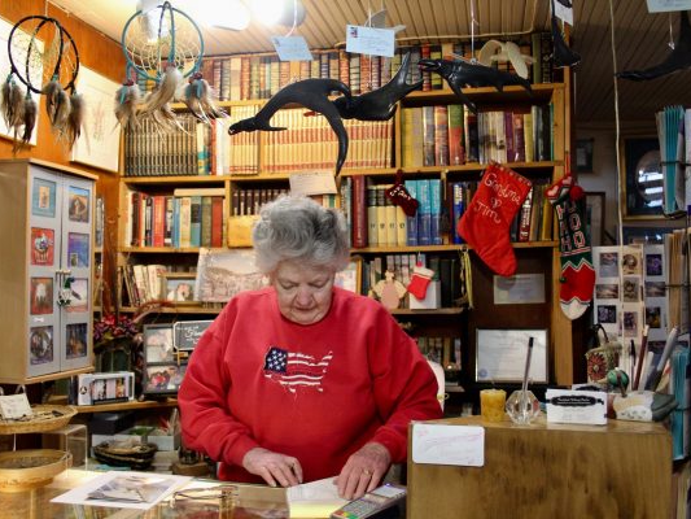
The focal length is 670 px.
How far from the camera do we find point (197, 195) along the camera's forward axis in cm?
407

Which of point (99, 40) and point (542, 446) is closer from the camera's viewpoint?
point (542, 446)

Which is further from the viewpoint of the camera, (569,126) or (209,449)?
(569,126)

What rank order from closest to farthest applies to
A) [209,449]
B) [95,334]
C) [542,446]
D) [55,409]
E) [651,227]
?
[542,446] → [209,449] → [55,409] → [95,334] → [651,227]

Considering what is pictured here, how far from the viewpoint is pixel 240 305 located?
1.92 m

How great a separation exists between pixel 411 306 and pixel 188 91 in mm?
1738

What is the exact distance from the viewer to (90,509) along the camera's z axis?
54.6 inches

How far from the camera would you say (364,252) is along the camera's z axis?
3.83m

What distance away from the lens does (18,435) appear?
298 cm

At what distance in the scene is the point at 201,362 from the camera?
6.16ft

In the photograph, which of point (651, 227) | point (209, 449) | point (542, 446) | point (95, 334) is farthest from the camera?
point (651, 227)

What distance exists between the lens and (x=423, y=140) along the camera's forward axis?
385 centimetres

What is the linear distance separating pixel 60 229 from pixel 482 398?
228 centimetres

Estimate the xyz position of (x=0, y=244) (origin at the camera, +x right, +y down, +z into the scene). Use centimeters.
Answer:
(-141, -6, 273)

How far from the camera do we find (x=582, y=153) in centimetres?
597

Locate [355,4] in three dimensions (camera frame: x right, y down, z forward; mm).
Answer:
(53, -1313, 3460)

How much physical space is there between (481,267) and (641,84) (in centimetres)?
217

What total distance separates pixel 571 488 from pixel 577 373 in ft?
8.83

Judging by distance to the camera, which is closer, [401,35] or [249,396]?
[249,396]

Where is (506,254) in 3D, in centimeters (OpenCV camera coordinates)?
(88, -2, 368)

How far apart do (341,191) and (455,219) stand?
0.67 metres

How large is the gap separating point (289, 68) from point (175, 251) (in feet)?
4.26

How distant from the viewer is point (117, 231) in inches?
160
